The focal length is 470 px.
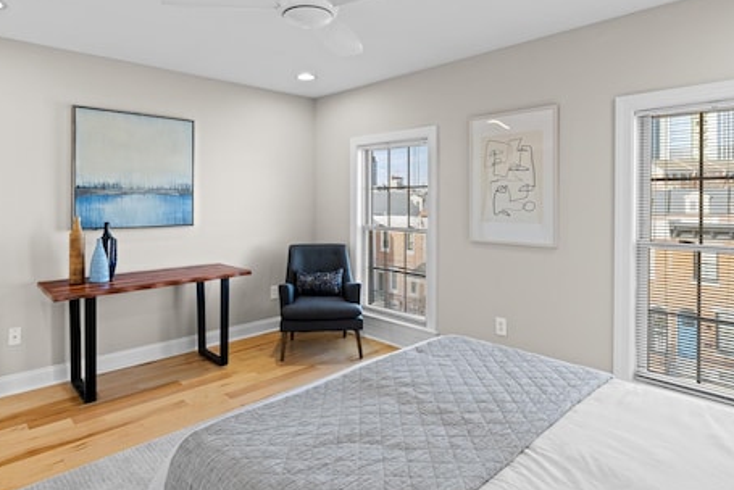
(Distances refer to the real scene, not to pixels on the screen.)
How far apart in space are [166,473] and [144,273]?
2.50 meters

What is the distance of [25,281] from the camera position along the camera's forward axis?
3.23 meters

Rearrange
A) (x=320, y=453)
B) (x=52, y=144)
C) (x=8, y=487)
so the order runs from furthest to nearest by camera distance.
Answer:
(x=52, y=144) → (x=8, y=487) → (x=320, y=453)

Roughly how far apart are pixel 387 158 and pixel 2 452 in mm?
3520

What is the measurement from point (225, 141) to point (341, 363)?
7.36 feet

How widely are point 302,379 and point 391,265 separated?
4.79 ft

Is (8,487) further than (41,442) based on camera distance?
No

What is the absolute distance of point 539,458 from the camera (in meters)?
1.46

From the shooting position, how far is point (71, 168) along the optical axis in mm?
3354

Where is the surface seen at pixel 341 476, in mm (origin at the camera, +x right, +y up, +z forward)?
(-74, -613, 1316)

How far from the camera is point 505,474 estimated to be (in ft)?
4.54

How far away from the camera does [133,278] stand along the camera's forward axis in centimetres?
347

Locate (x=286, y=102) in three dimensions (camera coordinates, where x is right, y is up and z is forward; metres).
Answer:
(-0.84, 1.48, 4.72)

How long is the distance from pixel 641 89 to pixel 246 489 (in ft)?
9.65

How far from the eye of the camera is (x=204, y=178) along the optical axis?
4130 mm

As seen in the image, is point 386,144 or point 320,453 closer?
point 320,453

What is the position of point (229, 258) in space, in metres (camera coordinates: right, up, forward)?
(-1.30, -0.12, 4.41)

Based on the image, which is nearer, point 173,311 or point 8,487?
point 8,487

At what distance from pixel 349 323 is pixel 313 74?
2156 millimetres

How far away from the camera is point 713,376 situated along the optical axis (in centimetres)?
291

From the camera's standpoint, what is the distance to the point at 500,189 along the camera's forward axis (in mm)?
3545

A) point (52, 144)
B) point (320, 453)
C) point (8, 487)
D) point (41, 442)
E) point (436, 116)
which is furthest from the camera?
point (436, 116)

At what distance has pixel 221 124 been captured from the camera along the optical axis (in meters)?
4.22
